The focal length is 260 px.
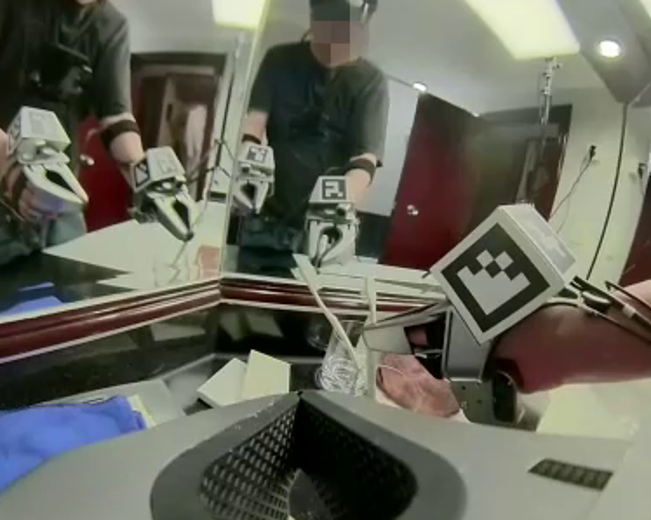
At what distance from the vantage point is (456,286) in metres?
0.172

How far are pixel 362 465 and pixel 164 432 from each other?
0.063 m

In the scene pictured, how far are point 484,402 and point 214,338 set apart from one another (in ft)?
1.117

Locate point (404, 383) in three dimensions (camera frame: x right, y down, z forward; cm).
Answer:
(12.6, 19.2, 38.4)

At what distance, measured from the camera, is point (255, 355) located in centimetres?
34.9

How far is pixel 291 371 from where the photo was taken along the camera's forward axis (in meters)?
0.381

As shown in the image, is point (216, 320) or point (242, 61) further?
point (216, 320)

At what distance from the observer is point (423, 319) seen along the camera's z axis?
207 millimetres

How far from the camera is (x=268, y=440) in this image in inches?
3.10

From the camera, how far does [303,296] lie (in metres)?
0.376

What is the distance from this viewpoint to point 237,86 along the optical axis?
26.7 cm

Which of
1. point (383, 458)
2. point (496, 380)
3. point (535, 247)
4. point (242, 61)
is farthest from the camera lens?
point (242, 61)

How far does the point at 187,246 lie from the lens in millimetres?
278

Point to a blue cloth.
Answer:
(40, 435)

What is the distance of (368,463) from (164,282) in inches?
10.96

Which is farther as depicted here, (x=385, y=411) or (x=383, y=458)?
(x=385, y=411)

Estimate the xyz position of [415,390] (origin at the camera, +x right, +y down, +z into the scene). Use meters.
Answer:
(0.141, 0.199, 0.374)

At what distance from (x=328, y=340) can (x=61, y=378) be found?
363 mm
